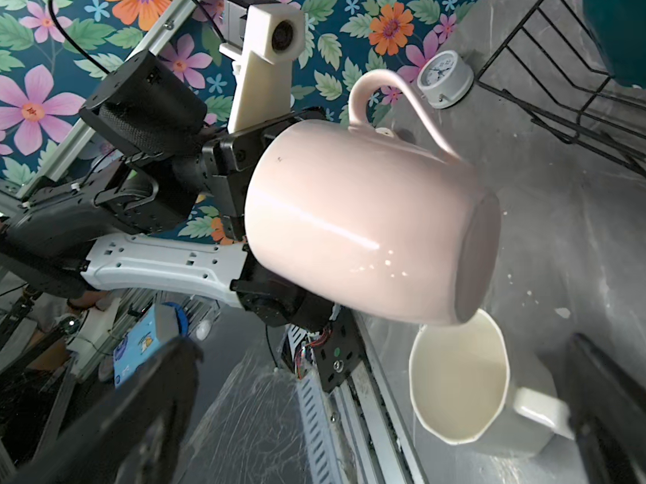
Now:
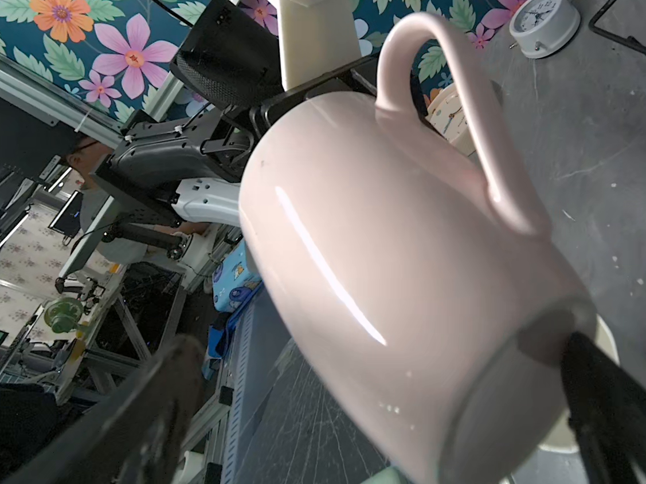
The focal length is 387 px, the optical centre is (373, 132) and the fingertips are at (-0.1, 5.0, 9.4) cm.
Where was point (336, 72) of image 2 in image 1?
[280, 118]
